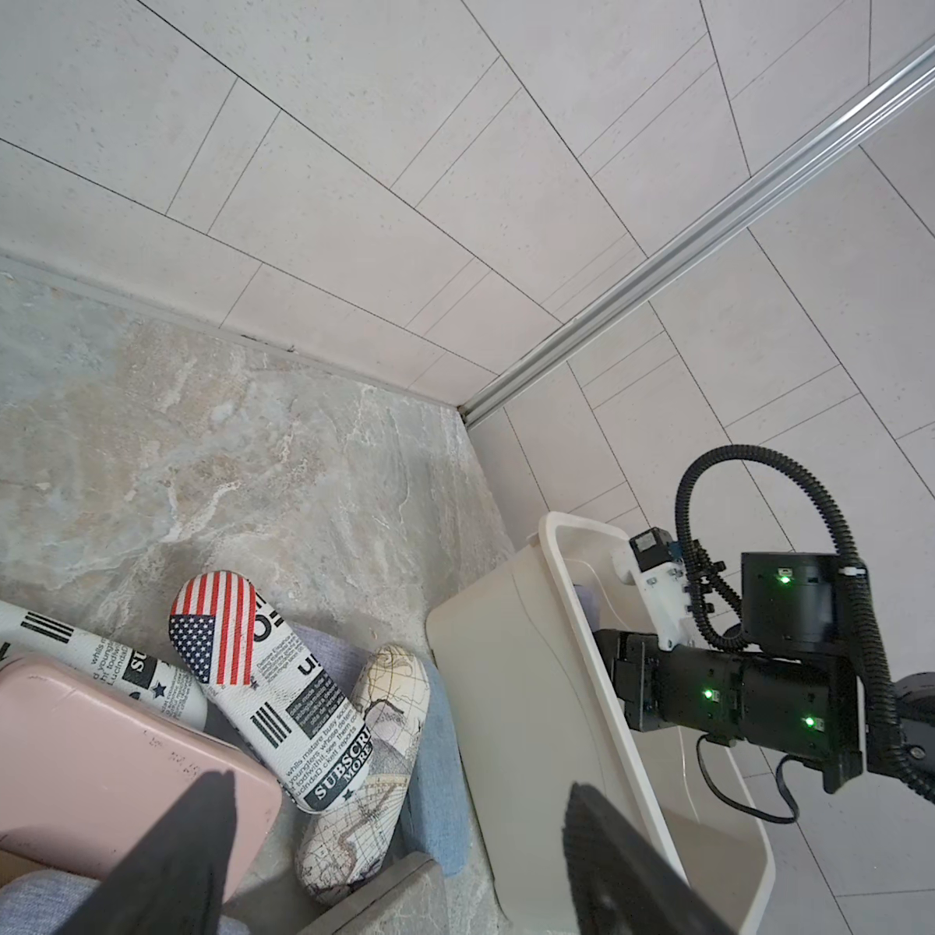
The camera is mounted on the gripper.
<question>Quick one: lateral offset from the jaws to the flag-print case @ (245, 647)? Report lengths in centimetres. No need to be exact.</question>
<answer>10 centimetres to the left.</answer>
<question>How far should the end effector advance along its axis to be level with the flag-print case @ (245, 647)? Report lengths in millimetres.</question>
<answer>Around 186 millimetres.</answer>
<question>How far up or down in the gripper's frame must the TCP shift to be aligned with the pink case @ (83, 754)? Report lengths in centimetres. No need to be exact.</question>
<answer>12 centimetres down.</answer>
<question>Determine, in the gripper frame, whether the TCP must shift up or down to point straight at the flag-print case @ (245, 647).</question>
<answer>Down.</answer>
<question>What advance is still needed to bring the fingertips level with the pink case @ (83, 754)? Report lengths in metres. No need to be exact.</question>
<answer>Around 0.10 metres.</answer>
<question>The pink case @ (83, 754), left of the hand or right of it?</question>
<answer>Left.</answer>
